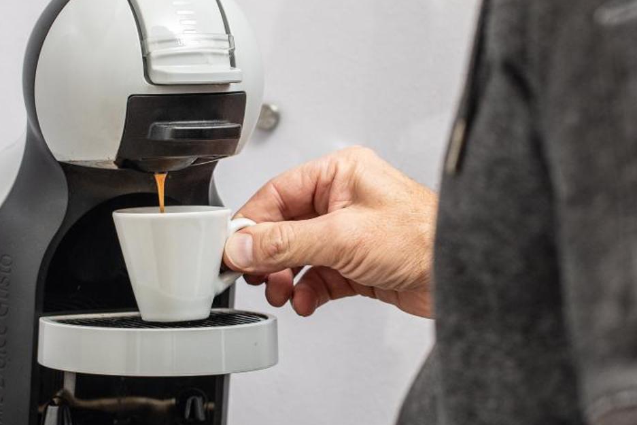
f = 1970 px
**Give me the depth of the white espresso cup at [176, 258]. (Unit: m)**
1.068 m.

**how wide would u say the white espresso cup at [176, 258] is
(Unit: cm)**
6.2 cm.

